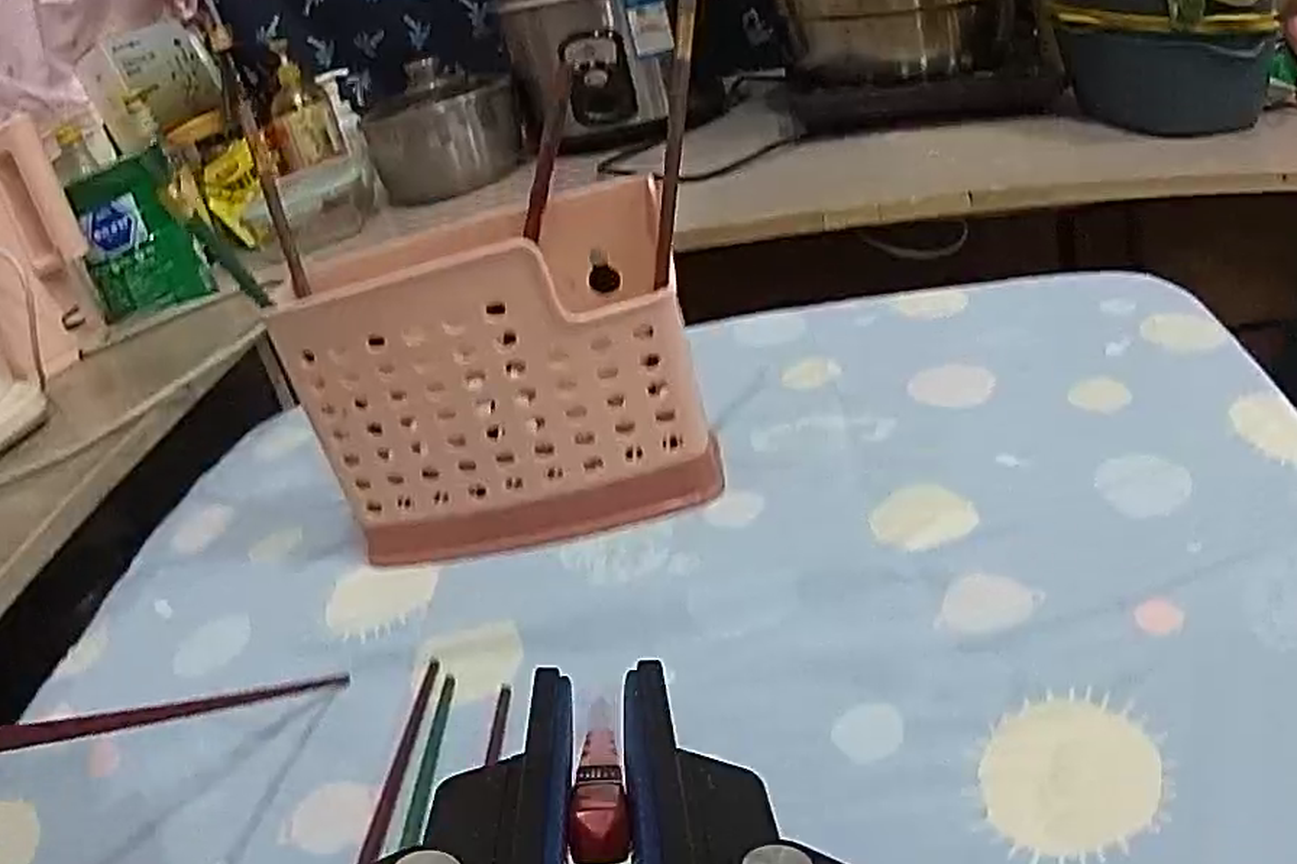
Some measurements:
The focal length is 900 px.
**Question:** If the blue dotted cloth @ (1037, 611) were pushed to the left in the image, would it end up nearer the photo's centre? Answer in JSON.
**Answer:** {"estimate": "yes"}

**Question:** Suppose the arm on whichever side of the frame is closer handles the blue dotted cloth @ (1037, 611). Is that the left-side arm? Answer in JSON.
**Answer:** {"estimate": "no"}

